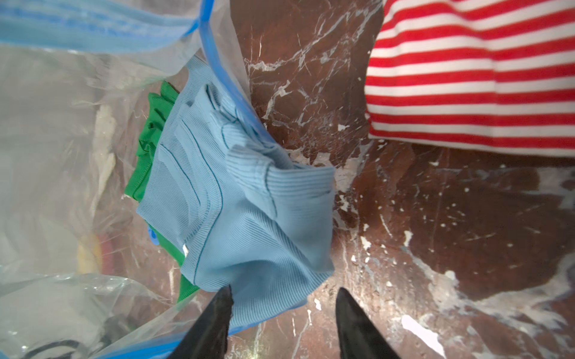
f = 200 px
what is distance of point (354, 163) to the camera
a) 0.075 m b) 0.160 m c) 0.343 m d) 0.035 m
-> b)
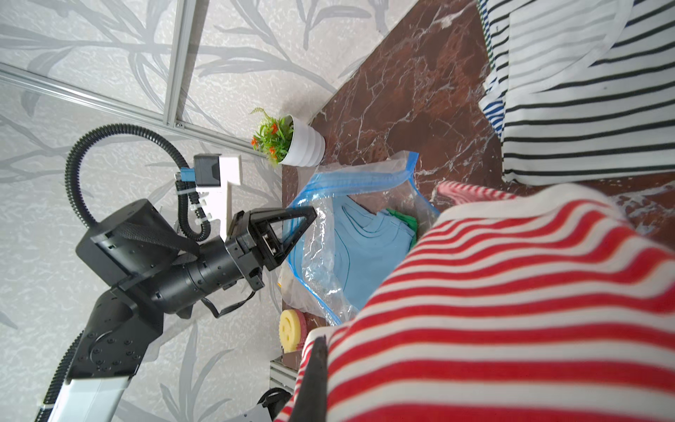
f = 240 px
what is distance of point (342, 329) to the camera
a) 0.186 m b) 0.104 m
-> b)
